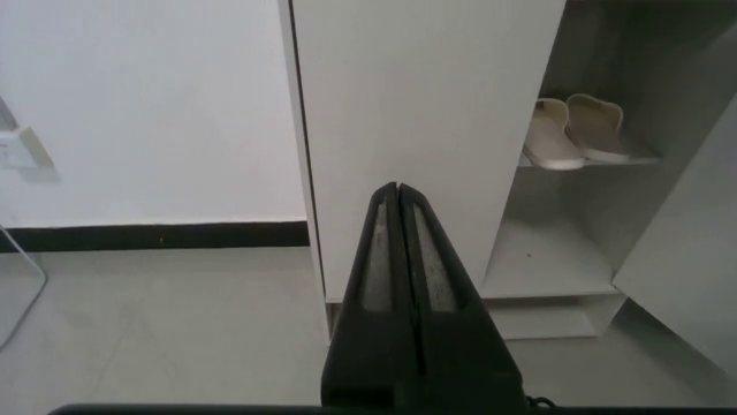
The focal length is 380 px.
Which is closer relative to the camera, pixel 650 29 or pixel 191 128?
pixel 650 29

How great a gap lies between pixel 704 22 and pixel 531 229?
17.11 inches

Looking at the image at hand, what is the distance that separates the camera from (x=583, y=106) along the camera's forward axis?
0.661 meters

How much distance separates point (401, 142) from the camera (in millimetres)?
468

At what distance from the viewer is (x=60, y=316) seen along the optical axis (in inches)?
33.25

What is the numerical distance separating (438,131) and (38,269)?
3.423 feet

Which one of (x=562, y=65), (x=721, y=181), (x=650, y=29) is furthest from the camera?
(x=562, y=65)

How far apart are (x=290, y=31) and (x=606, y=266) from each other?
28.28 inches

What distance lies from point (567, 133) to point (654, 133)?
13.9cm

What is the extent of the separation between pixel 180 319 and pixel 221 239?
21.7cm

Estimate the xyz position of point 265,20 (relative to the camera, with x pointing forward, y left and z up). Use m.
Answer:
(0.660, 0.175, 0.334)

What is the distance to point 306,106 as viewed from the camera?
1.407 feet

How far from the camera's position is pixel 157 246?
3.186ft

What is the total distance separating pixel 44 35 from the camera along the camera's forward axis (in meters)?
0.670

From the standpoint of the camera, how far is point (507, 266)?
739 mm

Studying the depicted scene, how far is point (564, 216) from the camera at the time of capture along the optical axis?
0.850m

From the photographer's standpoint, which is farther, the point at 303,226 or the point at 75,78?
the point at 303,226

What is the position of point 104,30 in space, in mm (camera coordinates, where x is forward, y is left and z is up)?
(666, 461, 320)

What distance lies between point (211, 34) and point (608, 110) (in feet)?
2.326

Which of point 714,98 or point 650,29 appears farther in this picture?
point 650,29

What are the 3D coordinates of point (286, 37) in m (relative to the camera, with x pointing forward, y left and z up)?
(0.377, 0.079, 0.174)

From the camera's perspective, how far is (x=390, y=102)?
1.423 feet

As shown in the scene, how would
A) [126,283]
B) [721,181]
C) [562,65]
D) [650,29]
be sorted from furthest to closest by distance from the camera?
[126,283] → [562,65] → [650,29] → [721,181]
